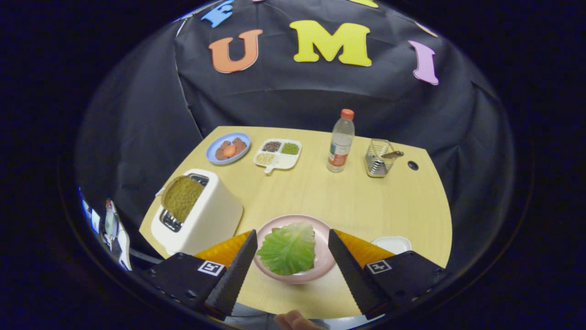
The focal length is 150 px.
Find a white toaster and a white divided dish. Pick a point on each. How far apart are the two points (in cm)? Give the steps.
White toaster: pixel (208, 226), depth ~ 23.0 cm
White divided dish: pixel (284, 162), depth ~ 51.1 cm
Offset across the image ~ 20.2 cm
Depth offset = 51.1 - 23.0 = 28.1 cm
Total distance = sqrt(offset across the image**2 + depth offset**2) = sqrt(20.2**2 + 28.1**2) = 34.6 cm
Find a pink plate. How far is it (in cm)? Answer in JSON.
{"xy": [324, 261], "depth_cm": 26.6}
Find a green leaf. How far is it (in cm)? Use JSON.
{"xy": [285, 252], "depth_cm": 27.4}
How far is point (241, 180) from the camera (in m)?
0.475
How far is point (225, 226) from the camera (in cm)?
28.5
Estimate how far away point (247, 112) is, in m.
0.751
